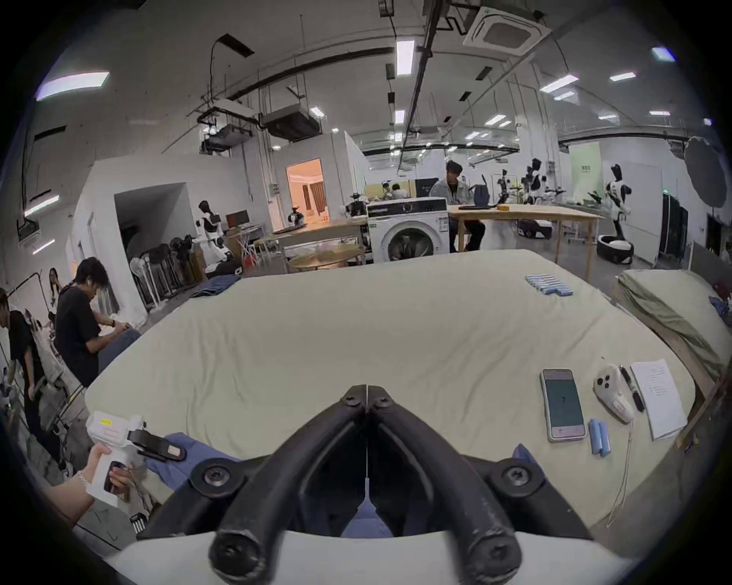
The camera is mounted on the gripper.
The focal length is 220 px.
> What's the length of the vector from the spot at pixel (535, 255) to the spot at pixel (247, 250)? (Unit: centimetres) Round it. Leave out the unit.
506
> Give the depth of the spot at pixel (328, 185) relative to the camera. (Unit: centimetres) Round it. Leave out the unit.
596
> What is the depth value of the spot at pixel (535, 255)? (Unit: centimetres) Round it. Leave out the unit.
91
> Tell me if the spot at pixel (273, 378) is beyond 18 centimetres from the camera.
yes
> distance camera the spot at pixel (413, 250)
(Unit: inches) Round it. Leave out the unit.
64
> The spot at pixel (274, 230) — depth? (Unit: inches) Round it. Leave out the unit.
233
